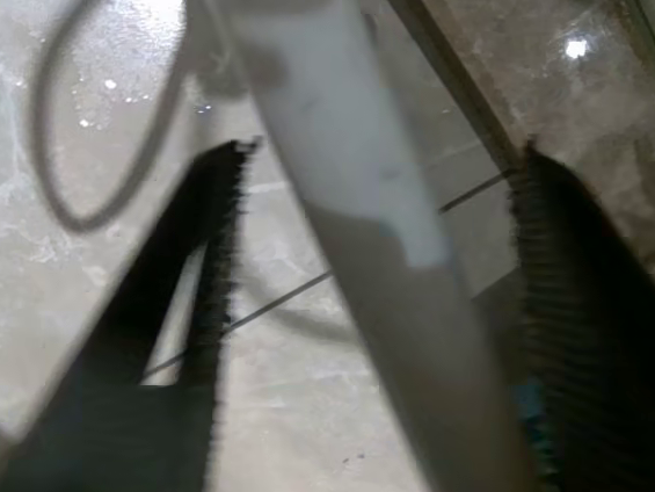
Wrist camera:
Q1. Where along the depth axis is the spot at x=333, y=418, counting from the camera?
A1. 299 mm

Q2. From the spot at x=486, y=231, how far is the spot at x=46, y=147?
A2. 145 mm

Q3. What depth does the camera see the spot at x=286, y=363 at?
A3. 283 mm

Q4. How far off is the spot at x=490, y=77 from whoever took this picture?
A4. 188 mm

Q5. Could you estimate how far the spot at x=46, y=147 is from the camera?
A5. 232 mm

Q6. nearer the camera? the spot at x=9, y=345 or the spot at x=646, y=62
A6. the spot at x=646, y=62

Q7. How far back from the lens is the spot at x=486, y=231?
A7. 253 mm

